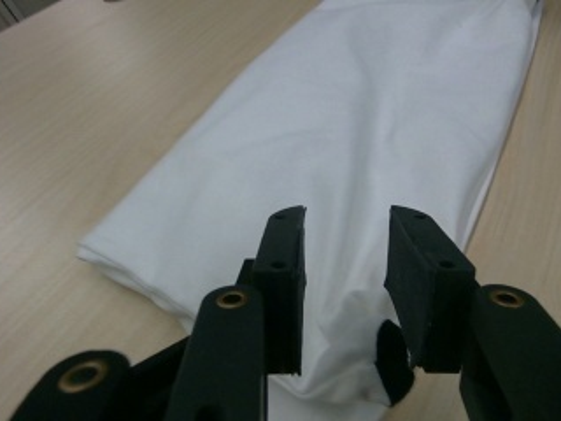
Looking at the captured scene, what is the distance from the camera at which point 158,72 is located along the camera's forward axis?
1.083 feet

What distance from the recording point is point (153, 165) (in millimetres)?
251

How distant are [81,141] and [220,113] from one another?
11.1 cm

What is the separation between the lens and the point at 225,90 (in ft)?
0.954

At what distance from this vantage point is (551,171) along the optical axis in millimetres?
181

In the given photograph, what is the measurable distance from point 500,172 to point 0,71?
44.9cm

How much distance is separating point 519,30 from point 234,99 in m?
0.203

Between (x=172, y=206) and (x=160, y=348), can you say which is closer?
(x=160, y=348)

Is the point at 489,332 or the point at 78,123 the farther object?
the point at 78,123

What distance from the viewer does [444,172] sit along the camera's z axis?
7.25 inches

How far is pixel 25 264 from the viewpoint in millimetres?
218

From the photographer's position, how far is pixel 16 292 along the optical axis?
0.207m

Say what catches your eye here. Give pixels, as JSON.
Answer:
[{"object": "cloth", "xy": [367, 113]}]

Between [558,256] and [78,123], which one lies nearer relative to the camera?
[558,256]

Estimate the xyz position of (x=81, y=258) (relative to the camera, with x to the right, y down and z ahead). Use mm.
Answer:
(-101, 25, 205)

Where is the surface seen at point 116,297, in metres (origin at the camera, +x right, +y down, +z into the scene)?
(-0.078, 0.042, 0.191)

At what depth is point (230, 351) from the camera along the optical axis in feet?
0.194

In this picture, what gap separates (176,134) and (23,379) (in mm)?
162
